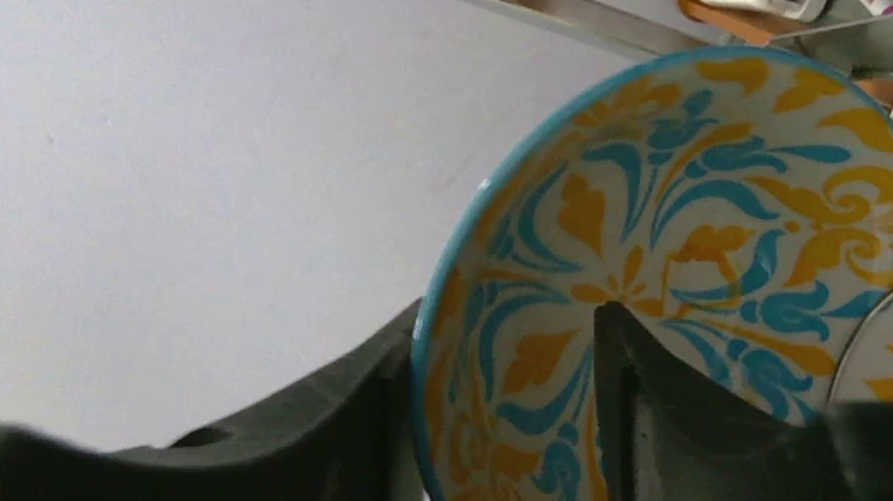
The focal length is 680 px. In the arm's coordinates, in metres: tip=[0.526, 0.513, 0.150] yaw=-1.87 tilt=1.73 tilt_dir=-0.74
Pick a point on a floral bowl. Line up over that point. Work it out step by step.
Floral bowl: pixel (724, 190)
Where the gripper would land: (555, 313)
Gap right in the picture ≈ 0.036 m
Gap up in the picture ≈ 0.018 m
Picture right, in the arm's axes = (cos(yaw), sin(yaw)) = (cos(-1.87), sin(-1.87)) = (-0.295, -0.956)
Picture up, in the arm's axes = (-sin(yaw), cos(yaw)) = (0.956, -0.295)
Move = gap right · picture right + gap up · picture up = 0.036 · (-0.295, -0.956) + 0.018 · (0.956, -0.295) = (0.007, -0.040) m
Goal = tip + move = (0.526, 0.513) + (0.007, -0.040) = (0.533, 0.473) m
Length of the move = √(0.007² + (-0.040)²) = 0.041 m
Already lined up (within 0.02 m)? 0.041 ≥ 0.02, so no
